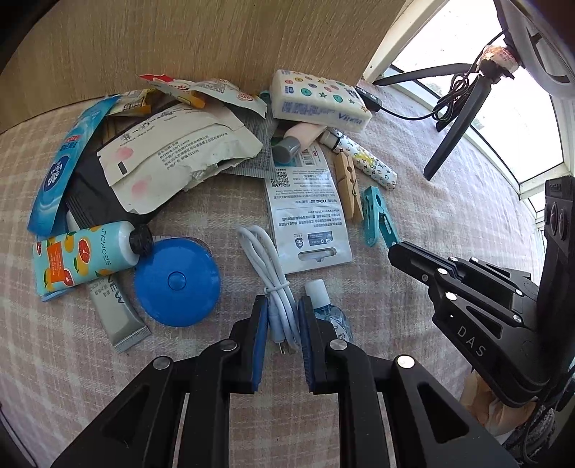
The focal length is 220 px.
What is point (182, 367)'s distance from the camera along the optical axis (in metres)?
0.066

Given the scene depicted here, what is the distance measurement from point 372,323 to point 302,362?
0.061 meters

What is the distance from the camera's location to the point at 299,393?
0.407 ft

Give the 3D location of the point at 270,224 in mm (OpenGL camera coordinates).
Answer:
(-9, 13, -143)

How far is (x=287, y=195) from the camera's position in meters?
0.145

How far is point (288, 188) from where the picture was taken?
147 mm

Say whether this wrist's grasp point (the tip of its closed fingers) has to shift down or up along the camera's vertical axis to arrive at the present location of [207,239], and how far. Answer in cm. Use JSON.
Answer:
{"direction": "up", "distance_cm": 3.8}

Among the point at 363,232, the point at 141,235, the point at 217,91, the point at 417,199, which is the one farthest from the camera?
the point at 417,199

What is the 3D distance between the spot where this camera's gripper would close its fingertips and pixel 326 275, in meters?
0.037

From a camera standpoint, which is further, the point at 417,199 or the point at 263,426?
the point at 417,199

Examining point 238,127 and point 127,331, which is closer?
point 127,331

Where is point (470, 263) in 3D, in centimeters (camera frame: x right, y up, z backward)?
(14.2, -1.4, -12.4)

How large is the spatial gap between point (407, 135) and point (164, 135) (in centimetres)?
27.1

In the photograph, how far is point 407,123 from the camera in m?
0.237

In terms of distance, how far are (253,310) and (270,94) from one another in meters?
0.160

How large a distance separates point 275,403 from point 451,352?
0.206m

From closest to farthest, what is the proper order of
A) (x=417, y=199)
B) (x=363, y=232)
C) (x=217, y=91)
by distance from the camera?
(x=217, y=91)
(x=363, y=232)
(x=417, y=199)

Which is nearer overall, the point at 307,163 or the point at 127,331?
the point at 127,331

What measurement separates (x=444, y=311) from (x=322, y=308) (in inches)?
2.81

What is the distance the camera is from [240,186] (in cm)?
14.4

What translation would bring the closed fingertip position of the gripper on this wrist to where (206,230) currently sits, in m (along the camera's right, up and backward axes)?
(-0.048, 0.044, 0.000)

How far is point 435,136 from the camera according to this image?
0.261 meters

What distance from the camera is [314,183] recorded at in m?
0.155

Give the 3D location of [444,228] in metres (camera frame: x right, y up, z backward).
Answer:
(0.185, 0.018, -0.206)

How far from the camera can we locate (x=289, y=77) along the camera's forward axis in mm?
129

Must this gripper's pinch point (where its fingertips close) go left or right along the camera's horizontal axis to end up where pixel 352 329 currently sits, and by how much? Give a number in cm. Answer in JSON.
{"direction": "right", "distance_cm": 4.9}

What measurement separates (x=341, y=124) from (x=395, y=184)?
0.088 metres
